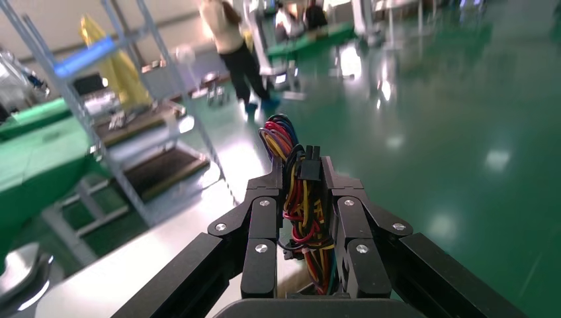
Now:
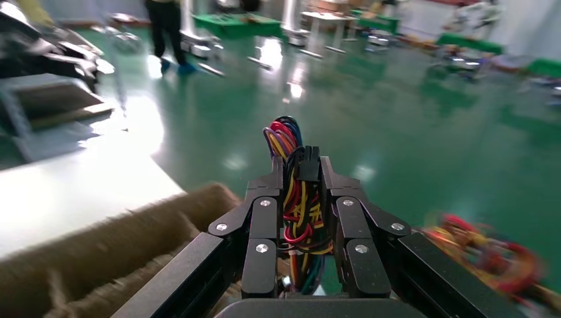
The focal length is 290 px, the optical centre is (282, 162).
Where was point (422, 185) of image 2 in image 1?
out of view
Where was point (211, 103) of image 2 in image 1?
[300, 129]
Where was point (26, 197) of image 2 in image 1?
[127, 279]
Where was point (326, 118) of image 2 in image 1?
[434, 109]
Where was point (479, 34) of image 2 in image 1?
out of view
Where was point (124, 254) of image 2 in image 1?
out of view
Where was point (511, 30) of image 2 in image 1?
out of view
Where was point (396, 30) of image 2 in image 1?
out of view
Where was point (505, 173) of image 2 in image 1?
out of view
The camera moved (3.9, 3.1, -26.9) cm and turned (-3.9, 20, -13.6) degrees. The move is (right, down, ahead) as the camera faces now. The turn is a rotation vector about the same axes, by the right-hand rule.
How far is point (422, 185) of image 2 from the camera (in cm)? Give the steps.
In image 1: out of view, so can't triangulate
Estimated depth: about 247.5 cm
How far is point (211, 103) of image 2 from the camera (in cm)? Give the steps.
In image 1: (300, 129)
Lens distortion: small
Corrected for the turn = (300, 129) rotated by (3.9, -20, 13.6) degrees = (207, 100)
Disparity in x = 207 - 211 = -4 px, too small to triangulate
Estimated depth: about 336.6 cm
